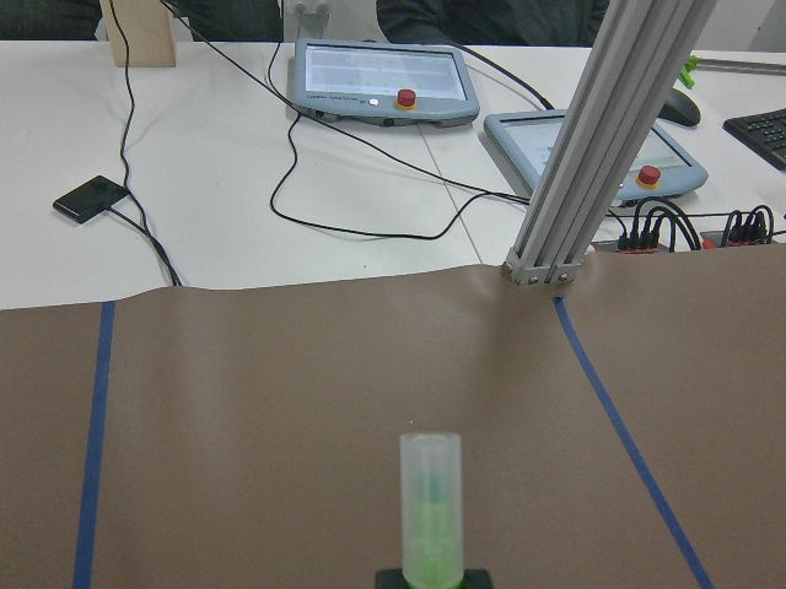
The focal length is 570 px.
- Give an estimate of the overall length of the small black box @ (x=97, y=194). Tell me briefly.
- Along its longest axis, the small black box @ (x=97, y=194) measures 71 millimeters.
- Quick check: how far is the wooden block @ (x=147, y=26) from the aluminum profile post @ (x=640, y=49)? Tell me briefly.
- Straight-line distance, the wooden block @ (x=147, y=26) to the aluminum profile post @ (x=640, y=49): 784 millimeters.
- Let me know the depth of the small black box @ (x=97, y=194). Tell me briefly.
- Relative to the camera, the small black box @ (x=97, y=194) sits at a depth of 707 millimeters.
